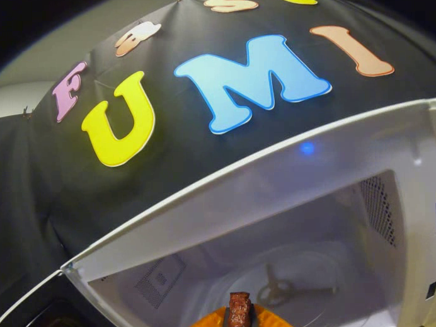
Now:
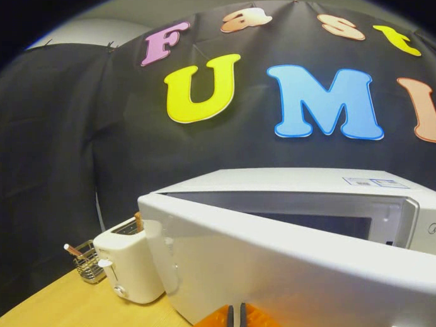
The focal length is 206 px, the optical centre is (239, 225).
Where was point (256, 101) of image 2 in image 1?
[178, 110]
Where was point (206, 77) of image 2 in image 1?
[120, 108]
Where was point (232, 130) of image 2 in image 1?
[168, 149]
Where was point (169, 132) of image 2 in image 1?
[112, 180]
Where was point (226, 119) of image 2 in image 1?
[159, 142]
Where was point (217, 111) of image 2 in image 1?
[147, 138]
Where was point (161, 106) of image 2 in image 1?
[92, 156]
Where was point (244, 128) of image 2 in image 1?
[179, 142]
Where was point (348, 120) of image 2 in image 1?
[284, 84]
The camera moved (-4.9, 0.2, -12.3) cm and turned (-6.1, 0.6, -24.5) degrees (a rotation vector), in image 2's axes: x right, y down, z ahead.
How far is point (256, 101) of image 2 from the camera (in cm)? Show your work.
Same point in image 1: (178, 110)
Lens distortion: too large to triangulate
Depth ≈ 53.4 cm
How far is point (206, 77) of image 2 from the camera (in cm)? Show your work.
Same point in image 1: (120, 108)
Lens distortion: too large to triangulate
Depth ≈ 54.5 cm
